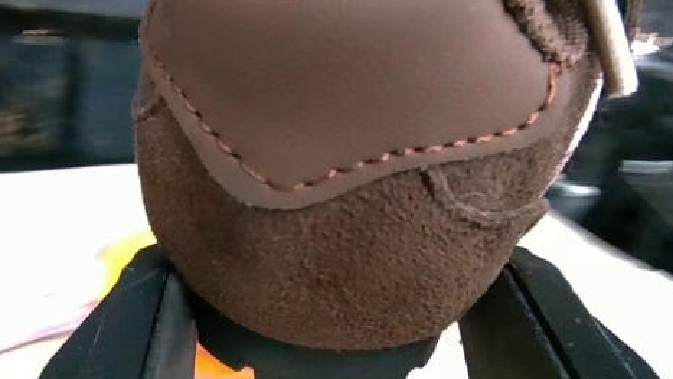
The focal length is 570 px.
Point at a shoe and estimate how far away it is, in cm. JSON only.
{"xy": [369, 91], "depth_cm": 5.9}
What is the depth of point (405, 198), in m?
0.063
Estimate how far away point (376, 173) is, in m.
0.062
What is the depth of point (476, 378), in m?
0.089
